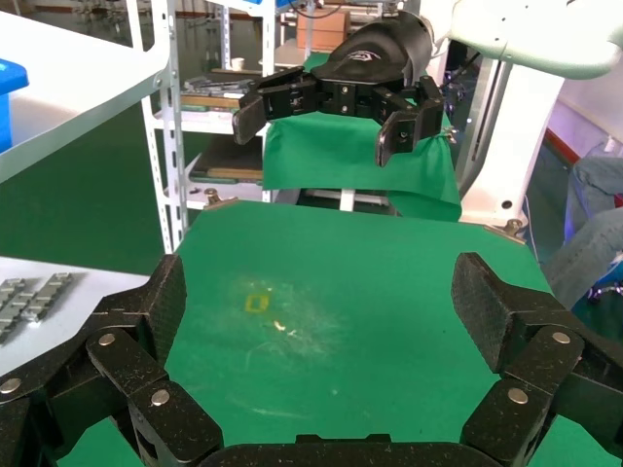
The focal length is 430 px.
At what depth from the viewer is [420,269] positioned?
654mm

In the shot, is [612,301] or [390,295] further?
[612,301]

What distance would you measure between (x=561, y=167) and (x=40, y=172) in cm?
309.6

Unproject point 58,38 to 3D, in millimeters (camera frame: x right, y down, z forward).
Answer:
(-308, -238, 499)

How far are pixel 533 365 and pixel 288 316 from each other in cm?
46.2

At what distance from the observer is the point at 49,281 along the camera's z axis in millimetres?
657

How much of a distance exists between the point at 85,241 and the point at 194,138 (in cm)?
106.8

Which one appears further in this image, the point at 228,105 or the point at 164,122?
the point at 228,105

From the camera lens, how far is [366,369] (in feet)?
1.61

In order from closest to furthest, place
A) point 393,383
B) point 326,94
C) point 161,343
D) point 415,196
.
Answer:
point 161,343, point 326,94, point 393,383, point 415,196

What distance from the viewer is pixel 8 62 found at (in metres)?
0.31

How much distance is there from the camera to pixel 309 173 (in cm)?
123.9

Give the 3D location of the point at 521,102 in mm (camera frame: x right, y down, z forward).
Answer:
(702, -440, 1460)

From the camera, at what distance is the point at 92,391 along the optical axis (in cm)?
9.8

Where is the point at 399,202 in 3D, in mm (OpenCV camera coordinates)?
(259, -90, 1273)

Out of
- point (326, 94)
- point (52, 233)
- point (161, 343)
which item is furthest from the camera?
point (52, 233)

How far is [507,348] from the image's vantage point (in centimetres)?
12.5

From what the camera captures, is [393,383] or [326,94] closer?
[326,94]

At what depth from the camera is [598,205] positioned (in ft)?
5.14

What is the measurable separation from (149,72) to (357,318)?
0.40 metres

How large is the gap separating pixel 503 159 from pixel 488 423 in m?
1.65

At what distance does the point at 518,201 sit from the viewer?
162.6cm

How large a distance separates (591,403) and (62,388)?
0.12 m
